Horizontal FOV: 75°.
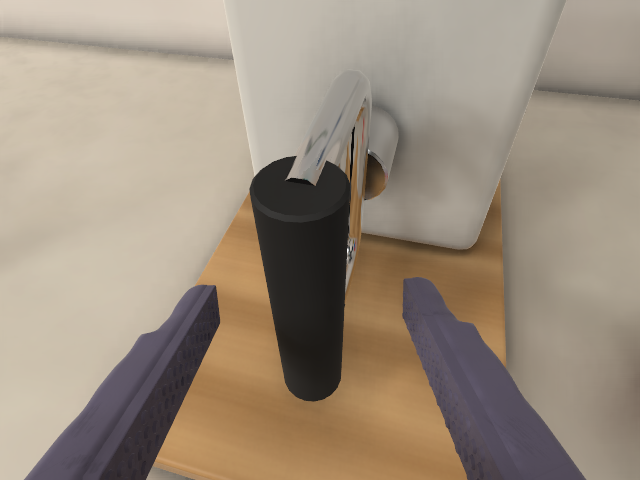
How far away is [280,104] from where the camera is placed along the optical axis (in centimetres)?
23.8

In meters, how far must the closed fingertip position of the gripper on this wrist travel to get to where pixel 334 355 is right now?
0.025

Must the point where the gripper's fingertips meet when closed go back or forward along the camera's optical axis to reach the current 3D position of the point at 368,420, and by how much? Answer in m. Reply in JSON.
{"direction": "forward", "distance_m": 0.050}

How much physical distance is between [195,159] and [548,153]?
1.119 feet

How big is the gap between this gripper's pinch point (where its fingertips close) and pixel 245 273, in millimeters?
127

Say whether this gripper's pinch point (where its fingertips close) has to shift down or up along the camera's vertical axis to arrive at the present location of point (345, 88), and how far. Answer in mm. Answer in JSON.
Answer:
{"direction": "up", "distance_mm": 77}

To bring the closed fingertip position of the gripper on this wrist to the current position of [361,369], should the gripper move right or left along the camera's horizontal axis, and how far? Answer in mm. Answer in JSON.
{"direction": "right", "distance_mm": 27}

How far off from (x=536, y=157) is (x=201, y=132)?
13.21 inches

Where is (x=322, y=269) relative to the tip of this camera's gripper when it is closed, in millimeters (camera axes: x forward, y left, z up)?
(-44, -5, 16)

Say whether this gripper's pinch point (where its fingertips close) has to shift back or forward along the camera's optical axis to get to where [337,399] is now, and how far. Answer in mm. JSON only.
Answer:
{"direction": "forward", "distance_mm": 58}

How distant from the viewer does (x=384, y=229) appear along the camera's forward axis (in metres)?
0.289

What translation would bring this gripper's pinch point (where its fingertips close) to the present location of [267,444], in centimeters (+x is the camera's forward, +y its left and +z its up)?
(4.3, 2.3, -7.9)

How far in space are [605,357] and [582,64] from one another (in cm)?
34.5

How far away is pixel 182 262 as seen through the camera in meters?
0.318

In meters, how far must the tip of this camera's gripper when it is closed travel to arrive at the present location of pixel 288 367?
0.032

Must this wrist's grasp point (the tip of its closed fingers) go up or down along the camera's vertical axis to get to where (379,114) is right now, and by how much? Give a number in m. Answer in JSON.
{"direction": "up", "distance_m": 0.090}

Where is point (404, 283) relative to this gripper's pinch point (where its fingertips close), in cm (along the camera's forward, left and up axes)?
(-0.5, -3.7, 0.7)

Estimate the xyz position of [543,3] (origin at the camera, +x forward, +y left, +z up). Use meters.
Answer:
(0.171, -0.092, 0.097)

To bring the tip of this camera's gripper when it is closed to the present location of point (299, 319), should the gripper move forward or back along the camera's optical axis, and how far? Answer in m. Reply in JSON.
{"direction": "back", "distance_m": 0.026}

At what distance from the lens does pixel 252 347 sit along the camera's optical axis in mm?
247
